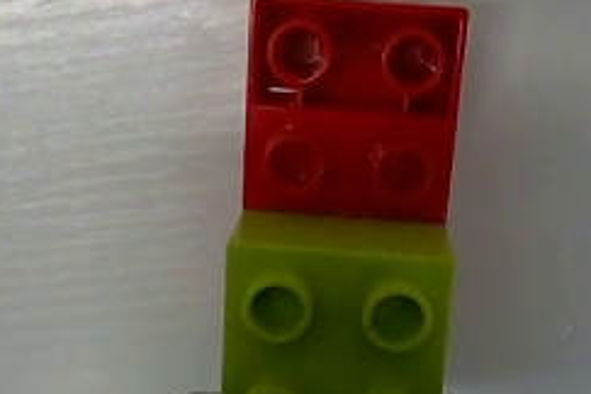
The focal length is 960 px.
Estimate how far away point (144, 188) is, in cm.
16.4
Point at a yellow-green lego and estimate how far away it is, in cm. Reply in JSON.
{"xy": [339, 300], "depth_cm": 13.0}
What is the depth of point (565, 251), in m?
0.169
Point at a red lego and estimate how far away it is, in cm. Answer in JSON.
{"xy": [353, 81], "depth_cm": 13.9}
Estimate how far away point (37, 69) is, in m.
0.158
